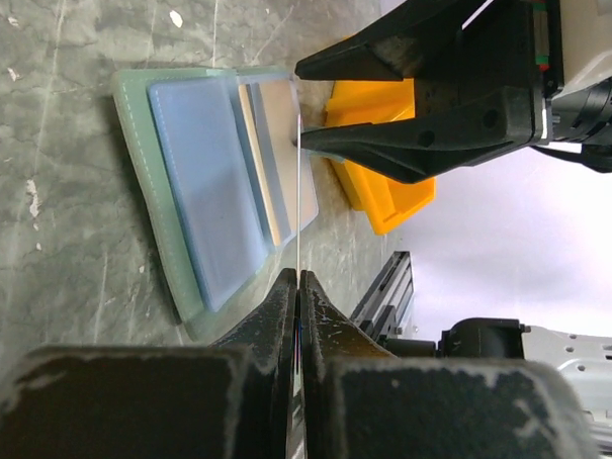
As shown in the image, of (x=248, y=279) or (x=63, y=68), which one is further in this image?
(x=248, y=279)

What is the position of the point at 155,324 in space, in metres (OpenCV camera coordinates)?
(-0.060, 0.037, 0.155)

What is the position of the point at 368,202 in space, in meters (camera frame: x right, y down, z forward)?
(0.054, -0.023, 0.344)

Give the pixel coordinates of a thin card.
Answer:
(301, 189)

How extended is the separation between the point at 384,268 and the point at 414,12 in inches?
15.73

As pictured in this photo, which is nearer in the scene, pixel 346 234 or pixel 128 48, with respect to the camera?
pixel 128 48

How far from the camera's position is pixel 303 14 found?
12.15 inches

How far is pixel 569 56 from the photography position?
6.31 inches

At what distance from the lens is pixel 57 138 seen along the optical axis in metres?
0.121

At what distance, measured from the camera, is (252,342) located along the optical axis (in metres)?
0.083

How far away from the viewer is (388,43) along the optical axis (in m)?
0.212

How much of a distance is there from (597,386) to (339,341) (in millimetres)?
358

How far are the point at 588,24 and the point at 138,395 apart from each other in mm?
192

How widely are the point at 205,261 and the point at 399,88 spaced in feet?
0.723

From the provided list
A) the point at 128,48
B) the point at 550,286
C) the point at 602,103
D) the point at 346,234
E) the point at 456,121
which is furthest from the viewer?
the point at 550,286

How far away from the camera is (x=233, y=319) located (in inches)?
8.02

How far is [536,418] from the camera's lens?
0.104ft

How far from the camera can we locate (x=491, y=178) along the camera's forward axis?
24.24 inches
